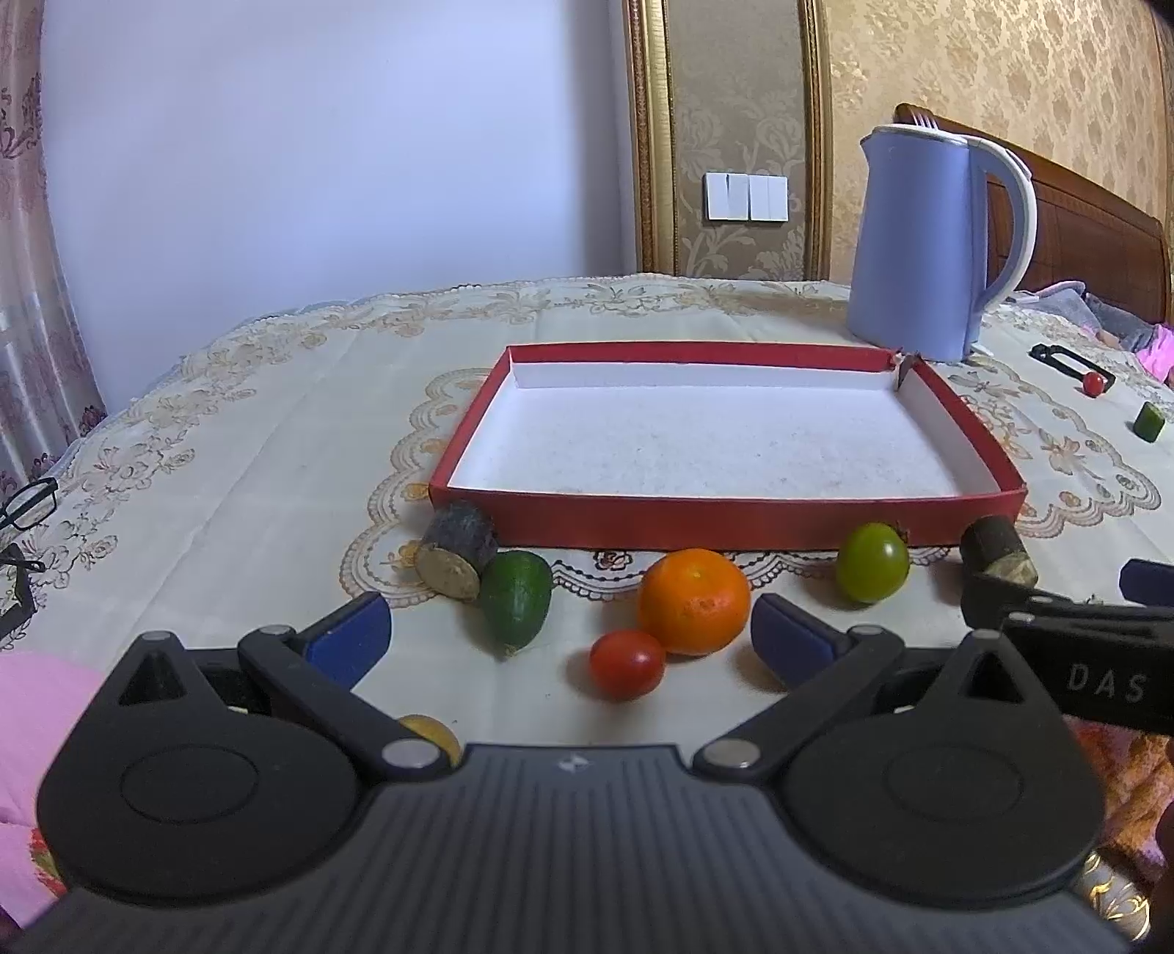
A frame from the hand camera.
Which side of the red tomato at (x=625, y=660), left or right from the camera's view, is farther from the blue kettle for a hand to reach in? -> left
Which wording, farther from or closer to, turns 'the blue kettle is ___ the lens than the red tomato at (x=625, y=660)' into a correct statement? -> farther from
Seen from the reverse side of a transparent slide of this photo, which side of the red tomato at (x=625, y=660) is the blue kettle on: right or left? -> left
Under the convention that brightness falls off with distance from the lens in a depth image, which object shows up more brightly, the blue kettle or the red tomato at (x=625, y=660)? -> the red tomato
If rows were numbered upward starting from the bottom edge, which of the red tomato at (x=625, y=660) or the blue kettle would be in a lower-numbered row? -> the red tomato
